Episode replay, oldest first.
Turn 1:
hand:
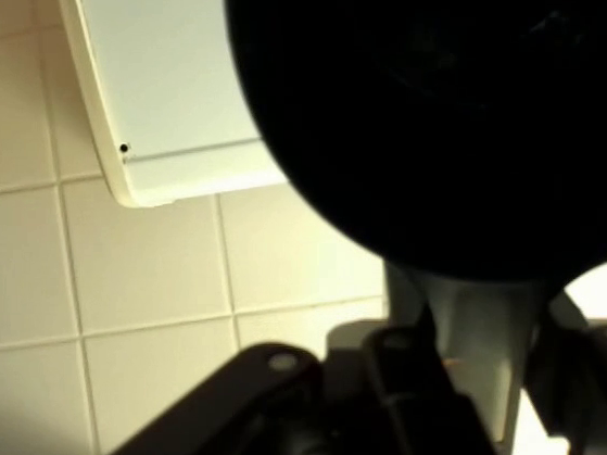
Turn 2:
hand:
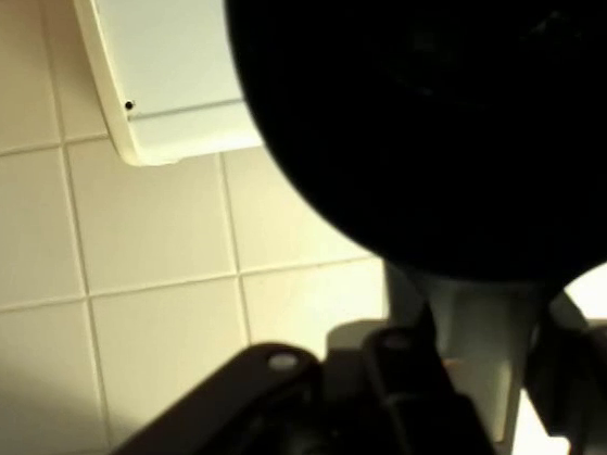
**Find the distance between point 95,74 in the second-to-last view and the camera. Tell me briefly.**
Estimated at 0.456 meters.

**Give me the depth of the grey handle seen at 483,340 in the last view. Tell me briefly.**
It's roughly 0.135 meters from the lens.

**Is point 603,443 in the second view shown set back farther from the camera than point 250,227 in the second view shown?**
No

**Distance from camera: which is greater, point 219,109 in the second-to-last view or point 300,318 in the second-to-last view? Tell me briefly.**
Probably point 300,318 in the second-to-last view.

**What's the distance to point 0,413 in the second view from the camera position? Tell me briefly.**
About 0.603 meters.

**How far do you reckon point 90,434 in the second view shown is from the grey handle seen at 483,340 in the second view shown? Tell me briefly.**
It comes to 0.517 meters.

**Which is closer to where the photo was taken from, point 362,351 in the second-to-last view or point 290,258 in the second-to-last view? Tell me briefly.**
Going with point 362,351 in the second-to-last view.

